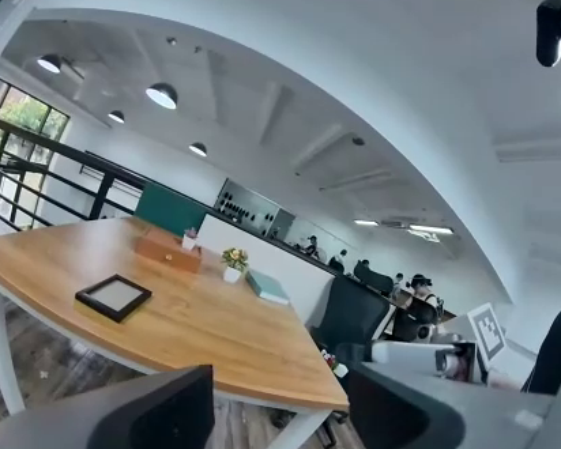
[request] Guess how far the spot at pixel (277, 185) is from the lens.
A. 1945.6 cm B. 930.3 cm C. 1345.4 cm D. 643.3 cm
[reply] D. 643.3 cm
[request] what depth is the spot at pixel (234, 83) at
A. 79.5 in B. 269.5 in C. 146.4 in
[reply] C. 146.4 in
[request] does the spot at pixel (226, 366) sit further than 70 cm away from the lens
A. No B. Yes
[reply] A. No
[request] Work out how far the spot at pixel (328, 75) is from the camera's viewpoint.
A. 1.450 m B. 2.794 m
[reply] A. 1.450 m
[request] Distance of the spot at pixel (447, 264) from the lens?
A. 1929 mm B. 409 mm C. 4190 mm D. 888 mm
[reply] C. 4190 mm
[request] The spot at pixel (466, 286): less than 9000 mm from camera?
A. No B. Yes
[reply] B. Yes
